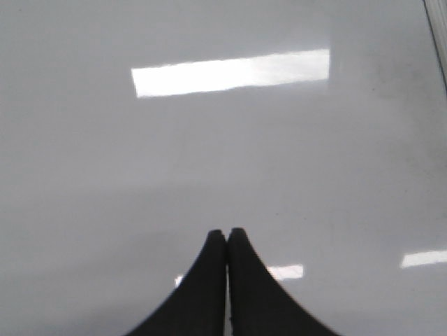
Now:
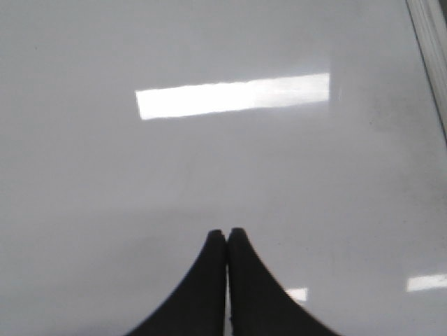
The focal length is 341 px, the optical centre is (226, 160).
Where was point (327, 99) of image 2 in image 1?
[327, 70]
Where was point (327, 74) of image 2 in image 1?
[327, 47]
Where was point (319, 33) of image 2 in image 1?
[318, 1]
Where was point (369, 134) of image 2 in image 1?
[372, 105]
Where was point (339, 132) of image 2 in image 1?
[340, 104]
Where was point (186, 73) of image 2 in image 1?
[182, 50]
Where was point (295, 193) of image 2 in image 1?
[296, 168]
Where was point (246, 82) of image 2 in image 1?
[243, 56]
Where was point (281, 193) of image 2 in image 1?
[281, 169]
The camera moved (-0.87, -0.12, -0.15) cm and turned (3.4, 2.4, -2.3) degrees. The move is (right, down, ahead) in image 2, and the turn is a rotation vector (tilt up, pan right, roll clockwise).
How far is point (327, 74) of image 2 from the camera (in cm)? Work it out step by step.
Same point in image 1: (327, 47)
Lens distortion: small
Corrected for the turn = (327, 47) rotated by (-3.4, -2.4, 2.3) degrees = (314, 74)
Parallax in x = 314 − 327 = -13 px
Pixels from centre = 314 − 226 = 88 px
Depth = (focal length × move right − pixels from centre × move ahead) / parallax = (341 × (-0.87) − 88 × (-0.15)) / (-13) = (-296.67 − (-13.2)) / (-13) = -283.47 / (-13) = 21.8 cm
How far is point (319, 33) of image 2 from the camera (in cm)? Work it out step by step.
Same point in image 1: (318, 1)
Lens distortion: small
Corrected for the turn = (318, 1) rotated by (-3.4, -2.4, 2.3) degrees = (306, 30)
Parallax in x = 306 − 319 = -13 px
Pixels from centre = 306 − 226 = 80 px
Depth = (focal length × move right − pixels from centre × move ahead) / parallax = (341 × (-0.87) − 80 × (-0.15)) / (-13) = (-296.67 − (-12)) / (-13) = -284.67 / (-13) = 21.9 cm
